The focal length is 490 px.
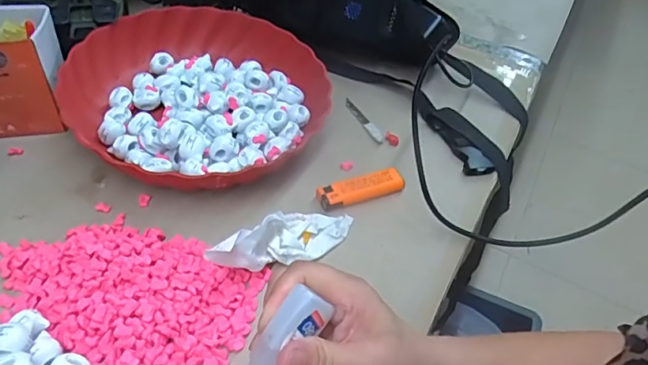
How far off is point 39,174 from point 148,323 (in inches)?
7.82

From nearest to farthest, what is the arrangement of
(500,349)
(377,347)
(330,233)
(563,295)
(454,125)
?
(377,347), (500,349), (330,233), (454,125), (563,295)

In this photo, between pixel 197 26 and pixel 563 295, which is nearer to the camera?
pixel 197 26

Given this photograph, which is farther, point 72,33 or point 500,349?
point 72,33

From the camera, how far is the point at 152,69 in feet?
1.71

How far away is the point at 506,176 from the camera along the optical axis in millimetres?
511

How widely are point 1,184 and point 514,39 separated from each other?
664 mm

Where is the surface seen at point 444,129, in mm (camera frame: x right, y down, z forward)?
(129, -57, 520)

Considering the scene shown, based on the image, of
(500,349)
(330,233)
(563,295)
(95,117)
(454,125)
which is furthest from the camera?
(563,295)

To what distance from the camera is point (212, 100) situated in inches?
18.67

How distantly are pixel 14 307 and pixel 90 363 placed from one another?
0.07 meters

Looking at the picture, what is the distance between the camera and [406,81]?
573mm

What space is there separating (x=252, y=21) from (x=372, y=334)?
1.299ft

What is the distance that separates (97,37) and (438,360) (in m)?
0.43

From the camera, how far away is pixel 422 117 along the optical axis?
538mm

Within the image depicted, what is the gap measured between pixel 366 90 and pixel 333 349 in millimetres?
370

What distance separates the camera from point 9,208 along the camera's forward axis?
406mm

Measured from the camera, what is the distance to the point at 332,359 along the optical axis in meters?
0.26

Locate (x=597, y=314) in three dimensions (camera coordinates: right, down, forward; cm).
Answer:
(76.3, 36.8, 136.9)

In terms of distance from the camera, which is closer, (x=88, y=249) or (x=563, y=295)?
(x=88, y=249)

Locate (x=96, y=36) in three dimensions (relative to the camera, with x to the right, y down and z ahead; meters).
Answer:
(-0.227, -0.146, 0.485)

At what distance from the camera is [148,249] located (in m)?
0.37

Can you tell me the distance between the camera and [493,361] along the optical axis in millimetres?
326
